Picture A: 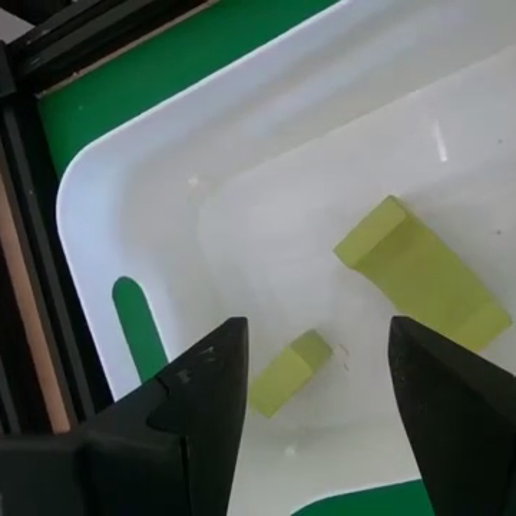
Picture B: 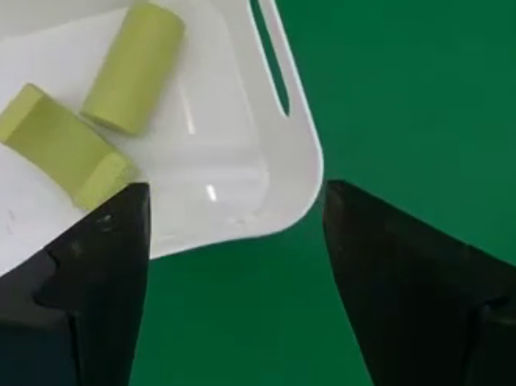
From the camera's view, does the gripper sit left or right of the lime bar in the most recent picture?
right

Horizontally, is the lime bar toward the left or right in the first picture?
right

